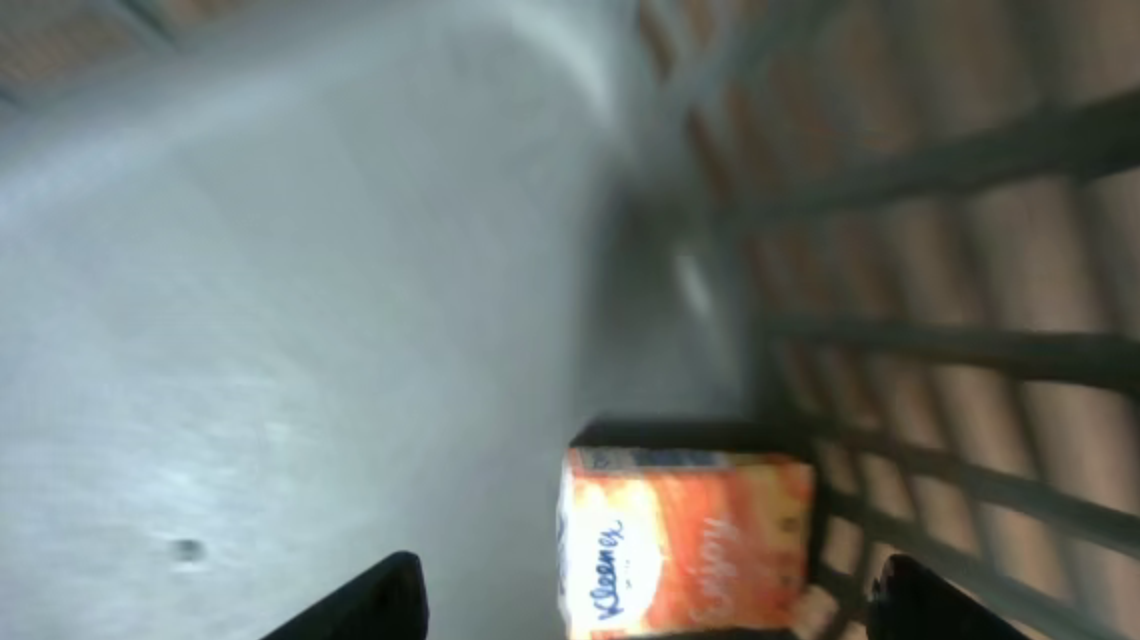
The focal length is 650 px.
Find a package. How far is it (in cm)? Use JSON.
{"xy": [683, 519], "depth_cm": 19.3}
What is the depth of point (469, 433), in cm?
20.2
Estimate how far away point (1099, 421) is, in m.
0.108
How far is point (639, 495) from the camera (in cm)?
19.0
